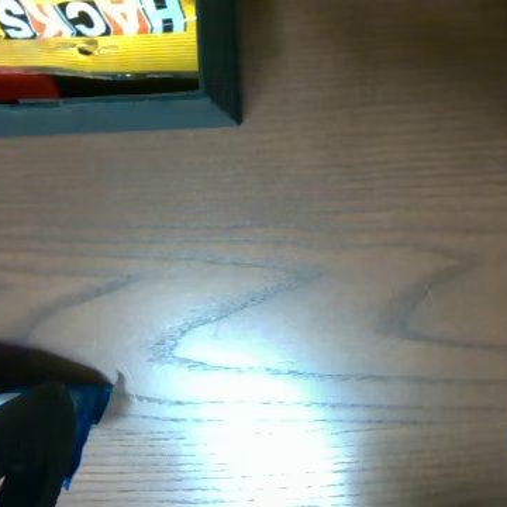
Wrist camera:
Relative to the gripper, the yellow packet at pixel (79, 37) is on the left.
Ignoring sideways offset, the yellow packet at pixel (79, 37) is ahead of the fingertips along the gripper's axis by 158 mm.
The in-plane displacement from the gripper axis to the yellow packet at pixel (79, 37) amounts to 99 mm left and 74 mm up.
